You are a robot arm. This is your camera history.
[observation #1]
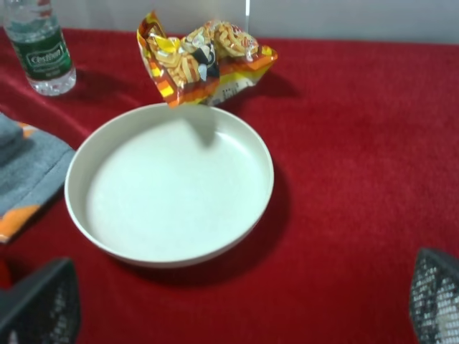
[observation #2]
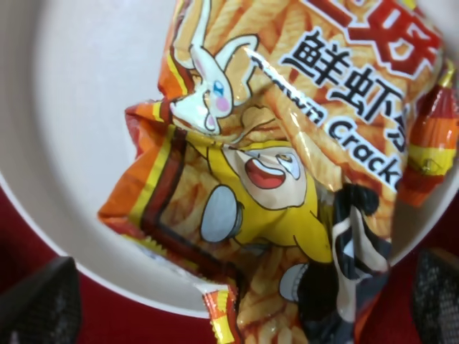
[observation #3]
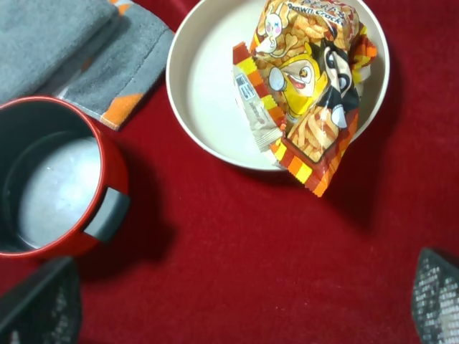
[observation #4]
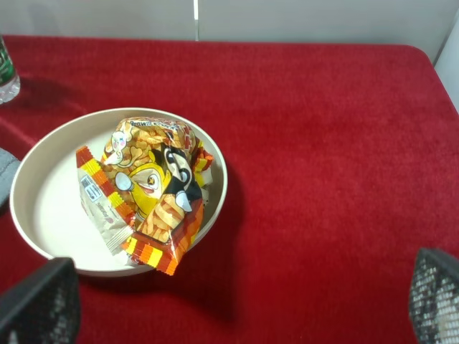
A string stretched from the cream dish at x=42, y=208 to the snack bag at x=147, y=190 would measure 11.3 cm.
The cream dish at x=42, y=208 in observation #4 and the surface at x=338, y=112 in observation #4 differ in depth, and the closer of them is the cream dish at x=42, y=208 in observation #4.
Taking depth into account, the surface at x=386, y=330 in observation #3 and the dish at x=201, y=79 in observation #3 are 29.1 cm apart.
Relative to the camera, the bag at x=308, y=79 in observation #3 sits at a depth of 39.5 cm.
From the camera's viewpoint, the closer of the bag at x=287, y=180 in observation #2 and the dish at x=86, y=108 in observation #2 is the bag.
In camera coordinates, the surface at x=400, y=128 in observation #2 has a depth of 12.0 cm.
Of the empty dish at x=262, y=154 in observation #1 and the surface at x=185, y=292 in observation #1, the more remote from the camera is the empty dish at x=262, y=154 in observation #1.
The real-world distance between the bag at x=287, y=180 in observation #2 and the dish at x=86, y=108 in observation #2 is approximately 10.4 cm.
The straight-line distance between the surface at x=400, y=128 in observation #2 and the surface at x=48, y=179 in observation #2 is 16.7 cm.
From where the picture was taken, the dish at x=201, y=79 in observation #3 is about 45.0 cm away.
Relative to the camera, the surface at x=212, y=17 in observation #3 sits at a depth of 45.4 cm.
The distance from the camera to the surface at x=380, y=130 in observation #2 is 11.9 cm.
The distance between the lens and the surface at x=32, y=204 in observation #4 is 43.5 cm.
